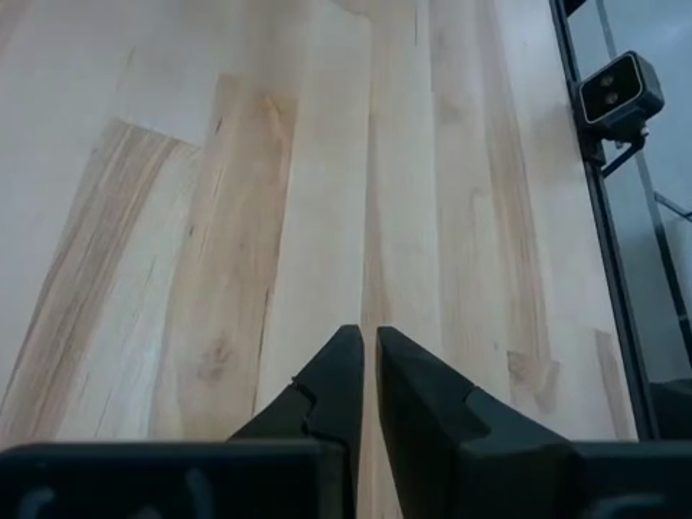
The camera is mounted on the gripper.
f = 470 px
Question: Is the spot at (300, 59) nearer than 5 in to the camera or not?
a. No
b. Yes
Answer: a.

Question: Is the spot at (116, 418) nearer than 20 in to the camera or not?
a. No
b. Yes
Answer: b.

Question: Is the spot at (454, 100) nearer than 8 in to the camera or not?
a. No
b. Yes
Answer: a.

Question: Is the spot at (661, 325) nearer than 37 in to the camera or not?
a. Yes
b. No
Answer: b.

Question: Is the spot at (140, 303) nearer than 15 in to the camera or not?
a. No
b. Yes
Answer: b.

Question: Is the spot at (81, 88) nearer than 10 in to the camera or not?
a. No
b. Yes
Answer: b.

